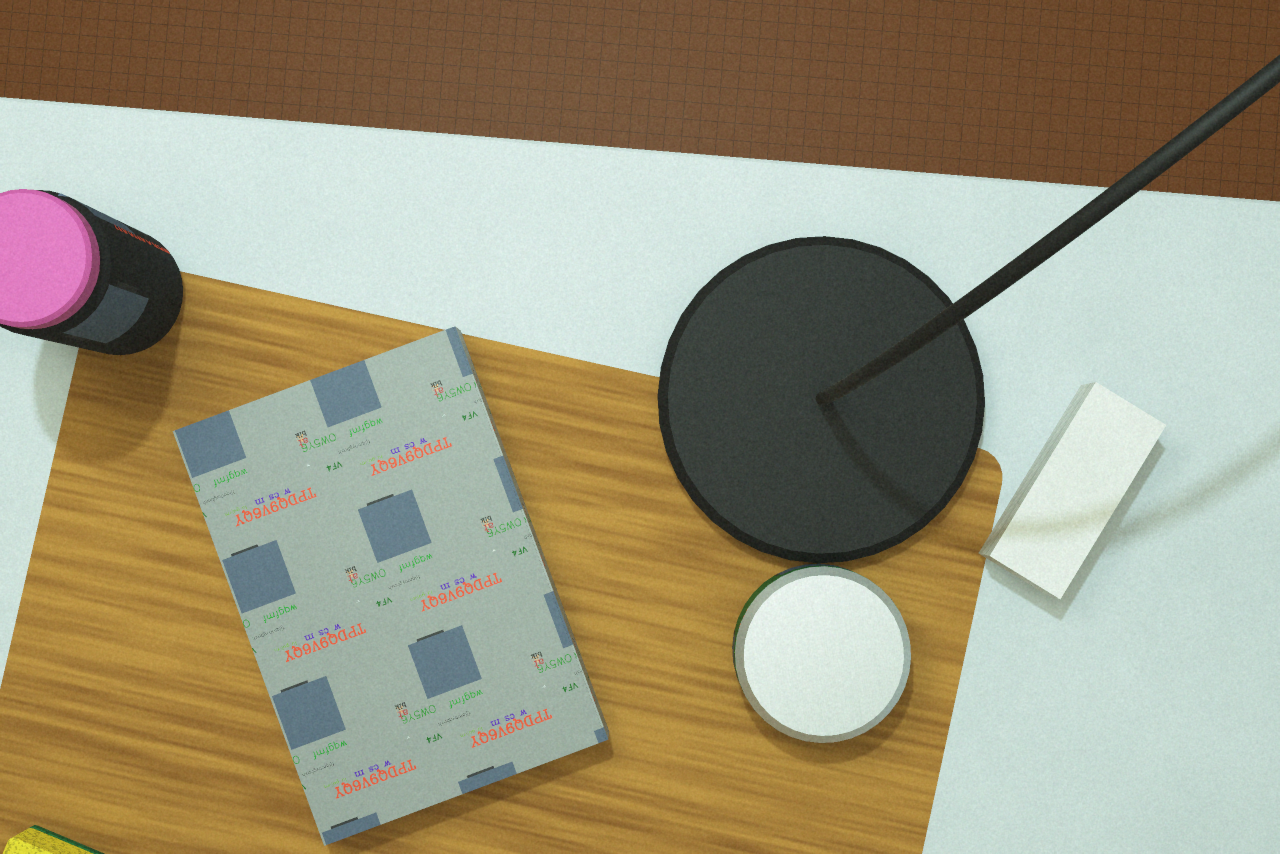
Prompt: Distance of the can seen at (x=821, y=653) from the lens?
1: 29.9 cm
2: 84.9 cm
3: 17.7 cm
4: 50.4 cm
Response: 2: 84.9 cm

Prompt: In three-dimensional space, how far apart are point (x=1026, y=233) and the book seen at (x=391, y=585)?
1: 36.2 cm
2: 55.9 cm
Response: 1: 36.2 cm

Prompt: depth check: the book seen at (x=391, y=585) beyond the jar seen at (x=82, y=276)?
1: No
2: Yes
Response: 2: Yes

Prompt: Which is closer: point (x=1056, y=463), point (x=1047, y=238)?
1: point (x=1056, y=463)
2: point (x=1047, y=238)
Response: 2: point (x=1047, y=238)

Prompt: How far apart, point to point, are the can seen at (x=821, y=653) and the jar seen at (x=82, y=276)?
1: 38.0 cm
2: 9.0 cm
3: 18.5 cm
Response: 1: 38.0 cm

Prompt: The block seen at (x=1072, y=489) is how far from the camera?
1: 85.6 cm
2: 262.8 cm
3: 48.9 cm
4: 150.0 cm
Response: 1: 85.6 cm

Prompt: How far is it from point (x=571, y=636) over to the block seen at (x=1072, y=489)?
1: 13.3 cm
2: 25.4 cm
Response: 2: 25.4 cm

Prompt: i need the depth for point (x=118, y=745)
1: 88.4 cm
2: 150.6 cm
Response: 1: 88.4 cm

